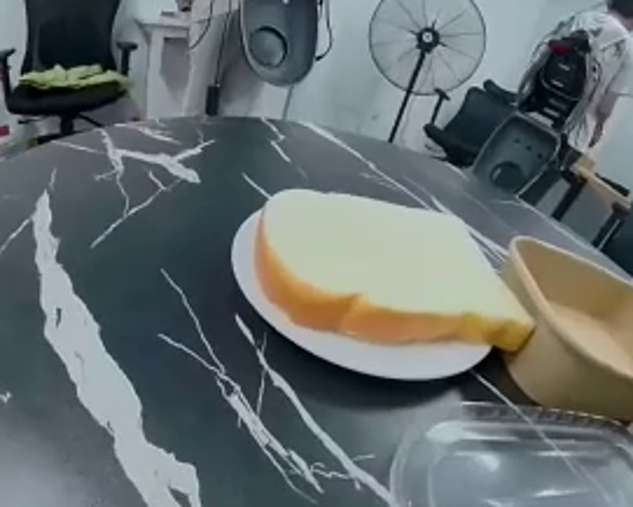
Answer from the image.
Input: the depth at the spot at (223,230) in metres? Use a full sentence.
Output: The scene depth at the spot at (223,230) is 0.22 metres.
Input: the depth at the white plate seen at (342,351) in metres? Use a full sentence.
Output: The scene depth at the white plate seen at (342,351) is 0.14 metres.
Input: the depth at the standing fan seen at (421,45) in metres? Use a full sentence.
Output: The scene depth at the standing fan seen at (421,45) is 2.31 metres.
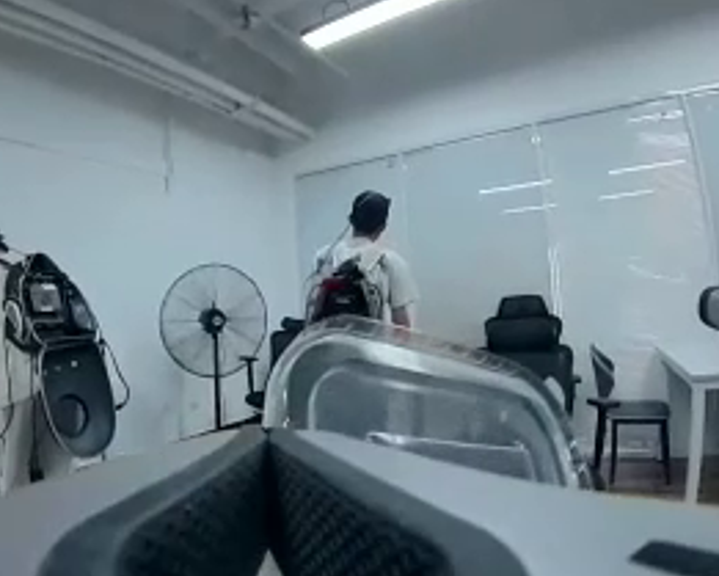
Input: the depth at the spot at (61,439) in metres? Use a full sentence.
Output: The scene depth at the spot at (61,439) is 1.18 metres.
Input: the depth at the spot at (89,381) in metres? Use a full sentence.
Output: The scene depth at the spot at (89,381) is 1.37 metres.
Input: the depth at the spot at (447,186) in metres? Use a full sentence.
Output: The scene depth at the spot at (447,186) is 3.27 metres.
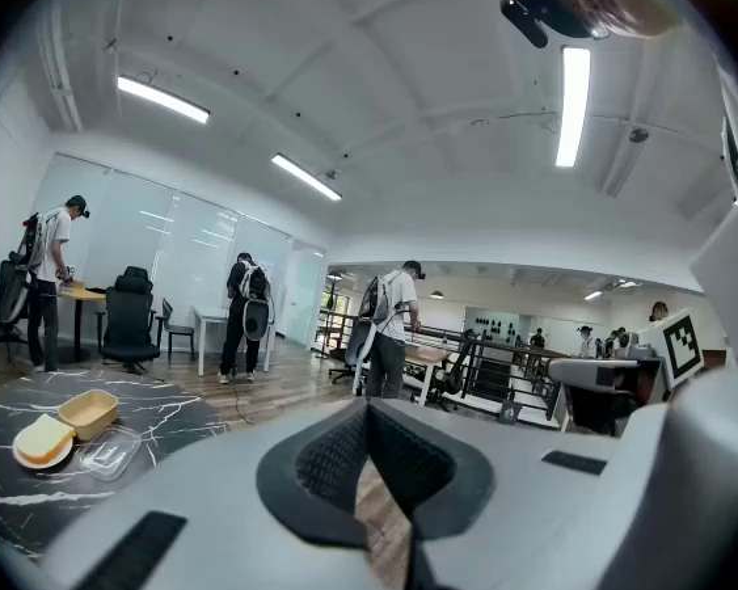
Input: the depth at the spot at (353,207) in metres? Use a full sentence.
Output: The scene depth at the spot at (353,207) is 4.36 metres.
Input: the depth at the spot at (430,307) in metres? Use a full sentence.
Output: The scene depth at the spot at (430,307) is 4.80 metres.
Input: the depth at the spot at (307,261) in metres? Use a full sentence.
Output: The scene depth at the spot at (307,261) is 4.59 metres.
